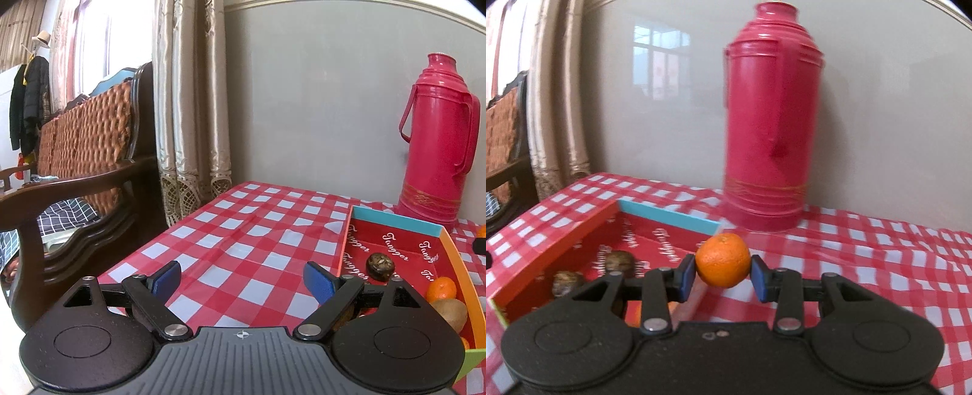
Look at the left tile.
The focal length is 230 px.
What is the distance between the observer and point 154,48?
0.518 meters

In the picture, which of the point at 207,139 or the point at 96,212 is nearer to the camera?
the point at 207,139

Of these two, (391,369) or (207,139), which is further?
(207,139)

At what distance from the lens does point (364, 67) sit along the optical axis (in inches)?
16.30

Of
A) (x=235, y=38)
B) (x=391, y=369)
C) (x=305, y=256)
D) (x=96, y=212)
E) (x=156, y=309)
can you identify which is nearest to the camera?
(x=391, y=369)

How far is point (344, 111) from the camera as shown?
485mm

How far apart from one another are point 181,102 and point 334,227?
18.12 inches

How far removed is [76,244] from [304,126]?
0.716 metres

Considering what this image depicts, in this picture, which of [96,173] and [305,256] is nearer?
[305,256]

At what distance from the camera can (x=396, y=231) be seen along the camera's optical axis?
302 millimetres

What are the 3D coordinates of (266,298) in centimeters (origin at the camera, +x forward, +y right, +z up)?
(24.2, 2.7, -9.9)

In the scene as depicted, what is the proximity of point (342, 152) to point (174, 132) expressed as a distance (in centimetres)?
43.6

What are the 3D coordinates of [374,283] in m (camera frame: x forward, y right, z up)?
(0.245, 0.169, -0.094)

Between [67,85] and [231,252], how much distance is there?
1.888m

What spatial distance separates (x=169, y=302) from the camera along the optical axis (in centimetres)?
23.3

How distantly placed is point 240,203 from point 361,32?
53.3 cm

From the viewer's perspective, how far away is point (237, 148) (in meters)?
0.669

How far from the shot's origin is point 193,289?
0.255m

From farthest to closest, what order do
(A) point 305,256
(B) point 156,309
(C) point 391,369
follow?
(A) point 305,256 > (B) point 156,309 > (C) point 391,369

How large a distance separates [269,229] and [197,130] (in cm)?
35.6

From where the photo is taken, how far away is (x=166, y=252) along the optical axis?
0.322 meters

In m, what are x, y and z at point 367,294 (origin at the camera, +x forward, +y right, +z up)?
(0.084, 0.054, -0.037)

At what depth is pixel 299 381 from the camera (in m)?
0.041
